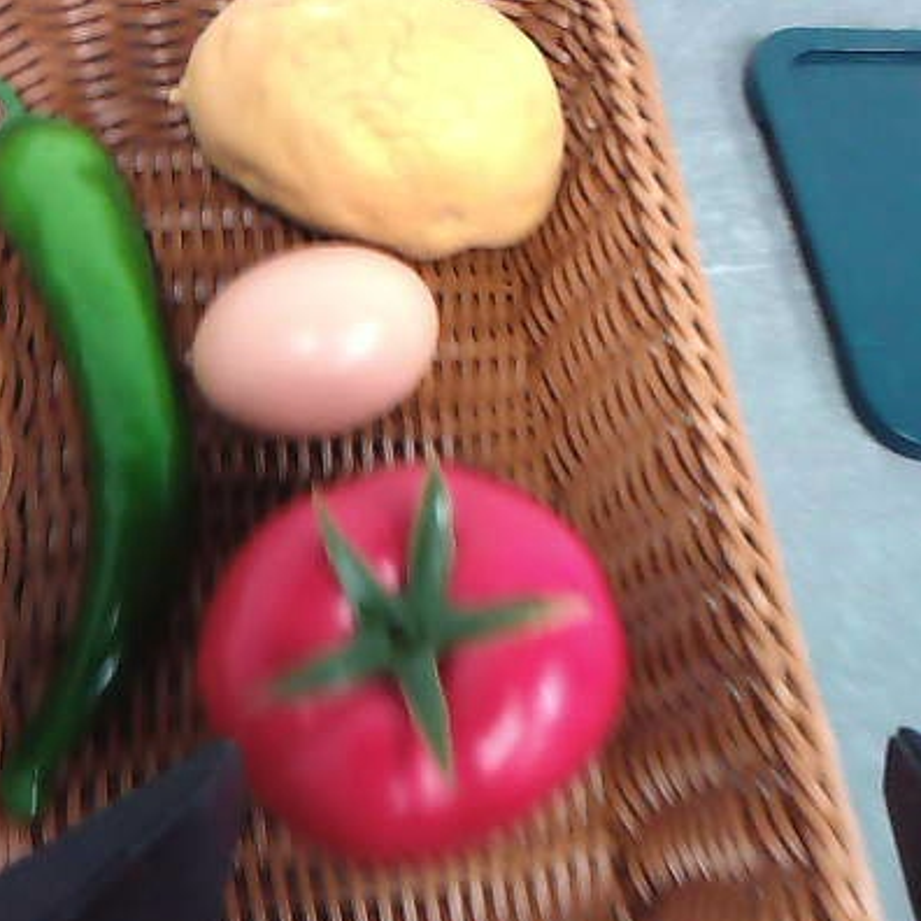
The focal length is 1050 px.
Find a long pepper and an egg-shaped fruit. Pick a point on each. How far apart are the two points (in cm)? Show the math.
Long pepper: pixel (98, 440), depth ≈ 24.1 cm
Egg-shaped fruit: pixel (315, 336), depth ≈ 24.9 cm
Gap across the image ≈ 5.3 cm
Depth gap = 24.9 − 24.1 = 0.8 cm
Straight-line distance = √(gap across the image² + depth gap²) = √(5.3² + 0.8²) = 5.4 cm
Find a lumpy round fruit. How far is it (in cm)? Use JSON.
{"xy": [380, 105], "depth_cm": 25.3}
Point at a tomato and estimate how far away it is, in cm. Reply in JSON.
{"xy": [412, 657], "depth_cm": 19.2}
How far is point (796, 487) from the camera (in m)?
0.314
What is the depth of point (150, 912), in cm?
10.0
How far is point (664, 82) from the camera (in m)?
0.367
